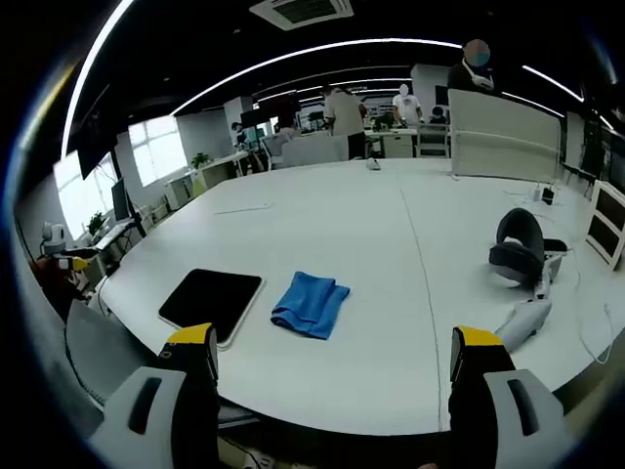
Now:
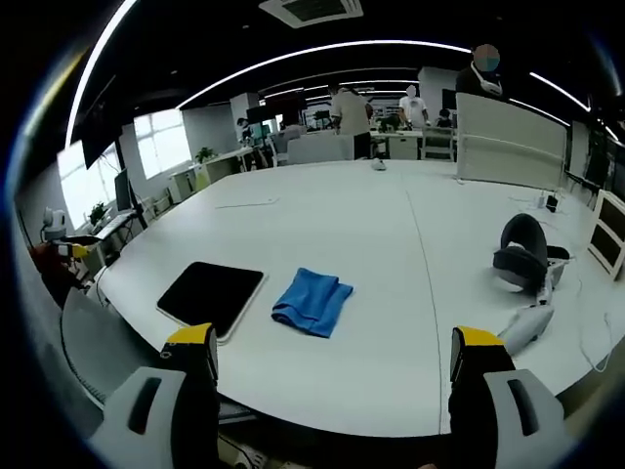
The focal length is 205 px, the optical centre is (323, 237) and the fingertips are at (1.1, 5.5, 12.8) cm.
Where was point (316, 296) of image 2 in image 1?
[314, 299]
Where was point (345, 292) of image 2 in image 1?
[342, 294]
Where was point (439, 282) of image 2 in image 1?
[435, 281]
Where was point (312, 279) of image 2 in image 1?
[309, 283]
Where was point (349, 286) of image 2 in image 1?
[345, 288]
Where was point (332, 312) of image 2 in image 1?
[330, 314]
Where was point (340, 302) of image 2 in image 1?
[337, 304]
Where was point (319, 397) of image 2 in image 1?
[318, 399]
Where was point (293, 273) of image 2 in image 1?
[290, 277]
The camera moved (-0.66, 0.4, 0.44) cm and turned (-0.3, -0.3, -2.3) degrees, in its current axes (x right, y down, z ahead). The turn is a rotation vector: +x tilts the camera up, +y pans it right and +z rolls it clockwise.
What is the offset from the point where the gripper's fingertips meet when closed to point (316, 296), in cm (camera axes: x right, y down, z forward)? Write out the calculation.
Same point in image 1: (314, 299)
Lens distortion: small
With the camera's turn undone = (314, 299) rotated by (0.3, 0.3, 2.3) degrees = (313, 297)
Shift in x = 313 − 316 = -3 px, too small to triangulate
Depth ≈ 29.7 cm
Right of the camera ≈ -1.1 cm
Down from the camera ≈ 8.7 cm
Offset = (right, down, depth) − fingertips = (-1.1, 8.7, 29.7) − (1.1, 5.5, 12.8) = (-2.2, 3.2, 16.9) cm
If I closed now, would that point be between the fingertips? no
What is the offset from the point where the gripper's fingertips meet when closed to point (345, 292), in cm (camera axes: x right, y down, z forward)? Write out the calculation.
Same point in image 1: (342, 294)
Lens distortion: small
With the camera's turn undone = (342, 294) rotated by (0.3, 0.3, 2.3) degrees = (341, 294)
Shift in x = 341 − 345 = -4 px, too small to triangulate
Depth ≈ 30.7 cm
Right of the camera ≈ 3.3 cm
Down from the camera ≈ 8.4 cm
Offset = (right, down, depth) − fingertips = (3.3, 8.4, 30.7) − (1.1, 5.5, 12.8) = (2.2, 2.9, 17.9) cm
If I closed now, would that point be between the fingertips? no
